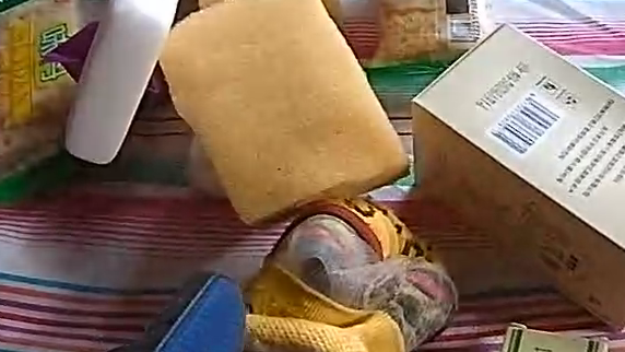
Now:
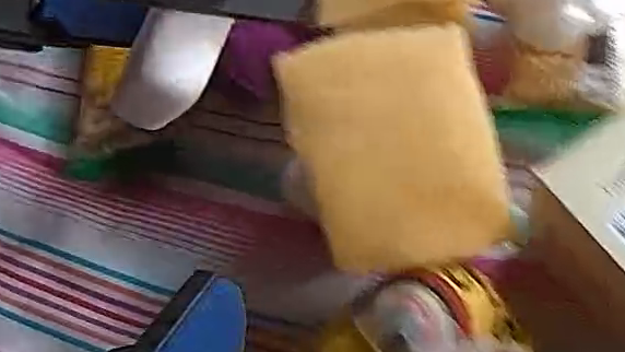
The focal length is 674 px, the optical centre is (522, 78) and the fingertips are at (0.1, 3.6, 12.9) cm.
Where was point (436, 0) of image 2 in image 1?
out of view
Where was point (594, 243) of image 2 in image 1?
[478, 150]
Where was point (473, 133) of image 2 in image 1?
[348, 73]
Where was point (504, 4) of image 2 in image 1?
out of view
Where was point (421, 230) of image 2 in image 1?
[313, 166]
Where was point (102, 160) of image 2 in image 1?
[17, 179]
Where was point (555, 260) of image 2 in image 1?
[448, 190]
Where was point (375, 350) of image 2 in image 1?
[296, 281]
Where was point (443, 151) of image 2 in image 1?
[322, 91]
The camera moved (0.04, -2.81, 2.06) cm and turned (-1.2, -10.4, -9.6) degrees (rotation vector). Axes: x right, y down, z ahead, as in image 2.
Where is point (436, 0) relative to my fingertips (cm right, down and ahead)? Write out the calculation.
In image 1: out of view, so can't triangulate
Depth ~ 21.7 cm
Right of the camera = (x - centre x) * depth / focal length = (436 - 522) * 21.7 / 674 = -2.8 cm
Down from the camera = (y - centre y) * depth / focal length = (0 - 78) * 21.7 / 674 = -2.5 cm
Offset = (right, down, depth) - fingertips = (-2.8, -2.5, 21.7) - (0.1, 3.6, 12.9) = (-2.9, -6.1, 8.8) cm
Would closing now pinch that exact spot? no
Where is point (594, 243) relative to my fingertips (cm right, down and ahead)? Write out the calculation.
In image 1: (478, 150)
Lens distortion: small
Without the rotation = (478, 150) rotated by (1.2, 10.4, 9.6) degrees = (590, 138)
Disparity in y = 138 - 243 = -105 px
Pixels from centre = 138 - 78 = 60 px
Depth = (focal length * move down - pixels from centre * move ahead) / disparity = (674 * (-2.81) - 60 * 2.06) / (-105) = (-1893.94 - 123.6) / (-105) = -2017.54 / (-105) = 19.2 cm
Right of the camera = (x - centre x) * depth / focal length = (594 - 522) * 19.2 / 674 = 2.1 cm
Down from the camera = (y - centre y) * depth / focal length = (243 - 78) * 19.2 / 674 = 4.7 cm
Offset = (right, down, depth) - fingertips = (2.1, 4.7, 19.2) - (0.1, 3.6, 12.9) = (2.0, 1.1, 6.3) cm
Would closing now pinch that exact spot? no
